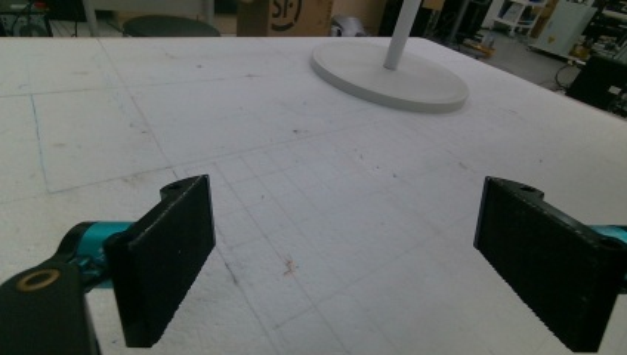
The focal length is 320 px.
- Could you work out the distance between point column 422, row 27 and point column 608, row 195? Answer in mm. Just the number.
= 2789
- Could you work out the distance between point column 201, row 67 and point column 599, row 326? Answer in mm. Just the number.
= 372
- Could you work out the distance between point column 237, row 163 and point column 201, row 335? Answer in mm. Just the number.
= 121
